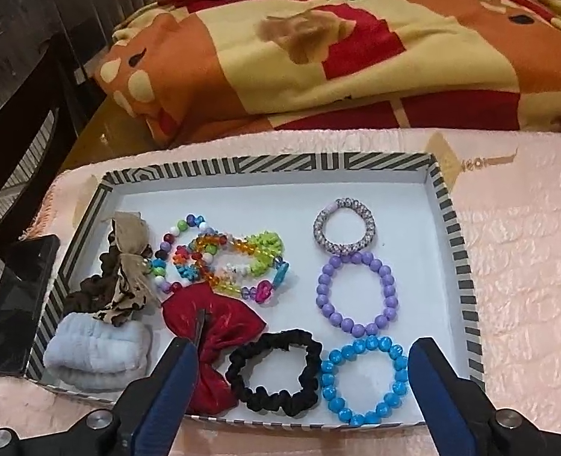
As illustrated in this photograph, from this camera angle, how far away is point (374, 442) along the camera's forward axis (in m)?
0.20

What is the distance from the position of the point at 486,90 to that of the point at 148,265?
36.2 centimetres

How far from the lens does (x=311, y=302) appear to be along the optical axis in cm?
26.9

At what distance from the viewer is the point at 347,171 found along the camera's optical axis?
0.33 meters

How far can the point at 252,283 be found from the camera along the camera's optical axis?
289 millimetres

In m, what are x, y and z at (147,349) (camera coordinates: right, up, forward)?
(-0.099, -0.088, 0.252)

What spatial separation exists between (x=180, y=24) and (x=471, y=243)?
0.42m

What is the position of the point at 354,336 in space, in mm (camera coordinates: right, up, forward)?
(51, -75, 246)

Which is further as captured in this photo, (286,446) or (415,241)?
(415,241)

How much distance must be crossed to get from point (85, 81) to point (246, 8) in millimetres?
423

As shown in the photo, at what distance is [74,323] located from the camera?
0.798ft

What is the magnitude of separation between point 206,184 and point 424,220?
207 millimetres

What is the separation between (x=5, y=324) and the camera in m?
0.29

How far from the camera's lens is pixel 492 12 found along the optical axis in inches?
13.07

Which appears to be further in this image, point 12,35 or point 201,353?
point 12,35

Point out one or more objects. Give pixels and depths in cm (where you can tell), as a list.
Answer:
- multicoloured bead bracelets [222,264]
- purple bead bracelet [357,294]
- black scrunchie [276,379]: 23.7 cm
- brown leopard-print hair ties [114,285]
- blue bead bracelet [366,382]
- pale woven ring [345,225]

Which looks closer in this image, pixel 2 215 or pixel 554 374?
pixel 554 374

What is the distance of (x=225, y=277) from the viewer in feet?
0.95
